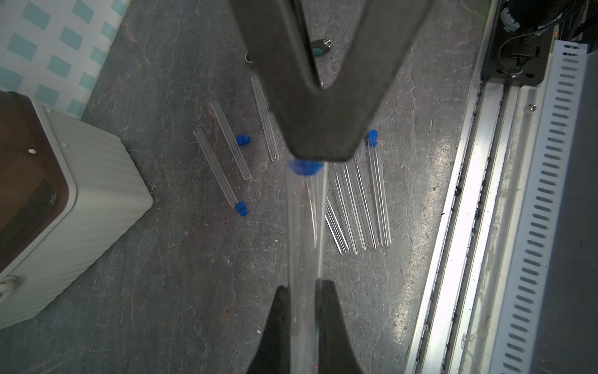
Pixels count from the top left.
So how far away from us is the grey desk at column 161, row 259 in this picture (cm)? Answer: 36.0 centimetres
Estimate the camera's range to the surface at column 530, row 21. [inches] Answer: 11.1 inches
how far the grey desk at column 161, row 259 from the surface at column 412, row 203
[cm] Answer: 41.6 centimetres
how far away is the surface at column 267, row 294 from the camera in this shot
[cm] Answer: 31.8 centimetres
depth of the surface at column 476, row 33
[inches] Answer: 12.5 inches
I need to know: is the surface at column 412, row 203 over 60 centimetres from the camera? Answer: no
